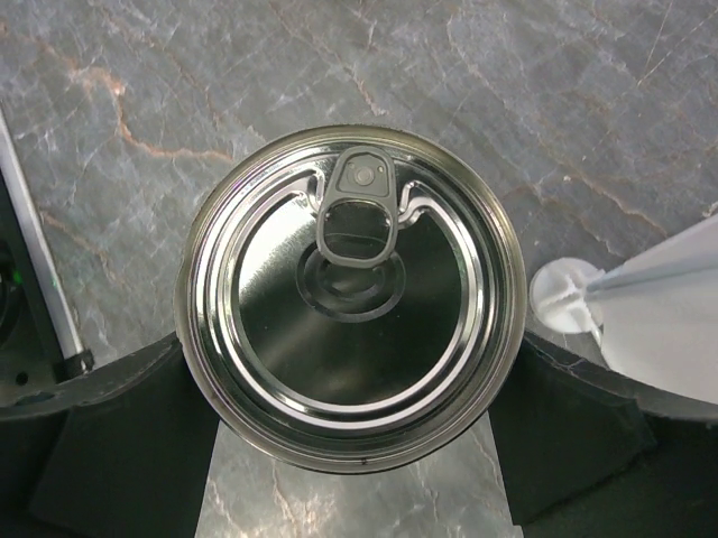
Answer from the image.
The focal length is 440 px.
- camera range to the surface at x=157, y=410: 9 cm.
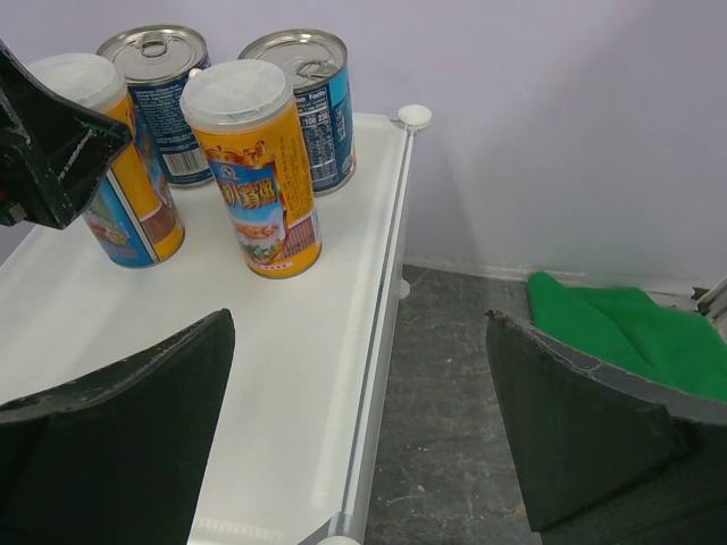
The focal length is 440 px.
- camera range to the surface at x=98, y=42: 56 cm.
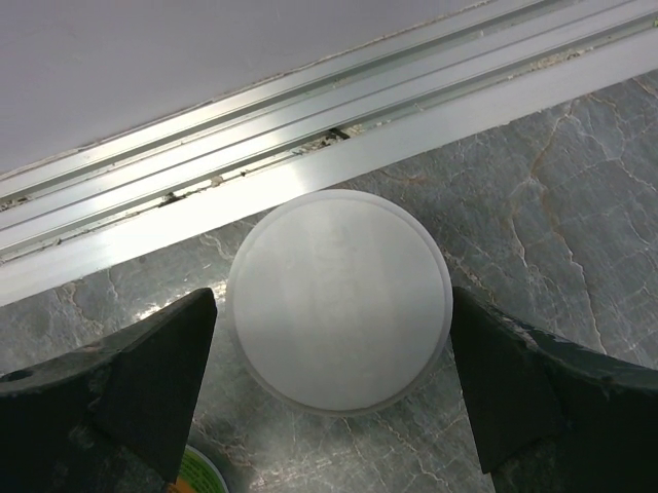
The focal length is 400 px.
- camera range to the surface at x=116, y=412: 9 cm.
